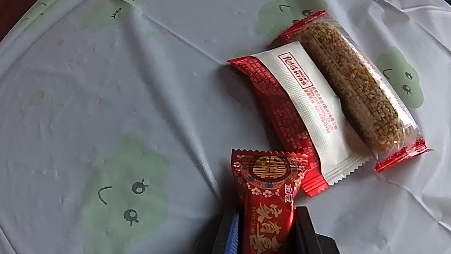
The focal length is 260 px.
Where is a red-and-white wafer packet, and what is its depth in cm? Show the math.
Location: (301, 105)
Edges: (267, 51), (341, 178)
Apparent size = sqrt((341 - 267)^2 + (178 - 51)^2) = 147 px
Physical size ≈ 8.1 cm
Depth = focal length * physical size / apparent size = 260 * 8.1 / 147 = 14.3 cm
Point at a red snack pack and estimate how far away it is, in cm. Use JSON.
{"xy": [267, 177], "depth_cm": 11.6}
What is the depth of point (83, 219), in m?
0.106
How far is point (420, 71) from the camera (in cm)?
18.2
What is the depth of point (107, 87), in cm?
13.5
